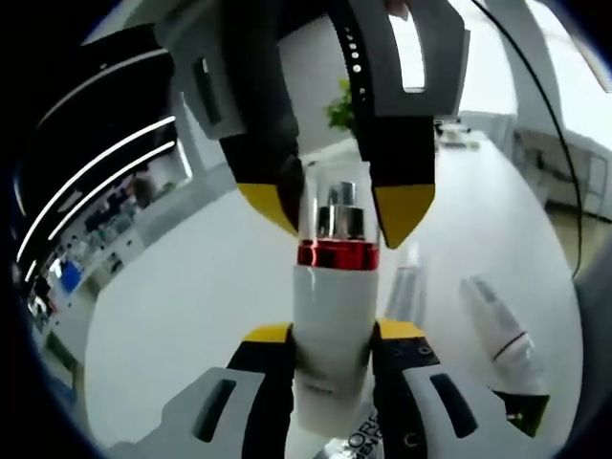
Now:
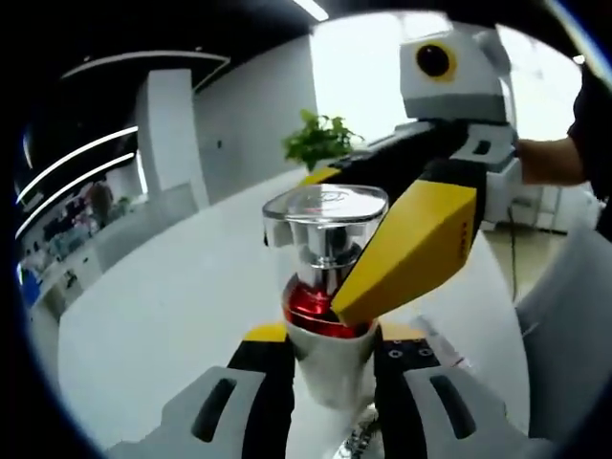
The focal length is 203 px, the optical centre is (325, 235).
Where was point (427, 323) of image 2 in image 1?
[483, 288]
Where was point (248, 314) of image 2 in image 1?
[283, 273]
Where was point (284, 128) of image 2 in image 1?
[326, 97]
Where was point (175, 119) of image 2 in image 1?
hidden
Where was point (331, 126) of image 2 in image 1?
hidden
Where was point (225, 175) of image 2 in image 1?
hidden
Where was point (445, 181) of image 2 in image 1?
moved
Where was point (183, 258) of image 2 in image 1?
[223, 226]
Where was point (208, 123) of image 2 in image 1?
hidden
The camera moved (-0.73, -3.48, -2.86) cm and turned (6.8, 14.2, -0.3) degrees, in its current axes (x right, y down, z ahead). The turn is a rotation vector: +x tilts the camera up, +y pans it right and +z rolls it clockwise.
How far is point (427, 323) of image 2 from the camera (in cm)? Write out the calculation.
Same point in image 1: (483, 288)
Lens distortion: too large to triangulate
Depth ≈ 21.8 cm
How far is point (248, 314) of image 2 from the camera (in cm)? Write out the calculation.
Same point in image 1: (283, 273)
Lens distortion: too large to triangulate
Depth ≈ 27.6 cm
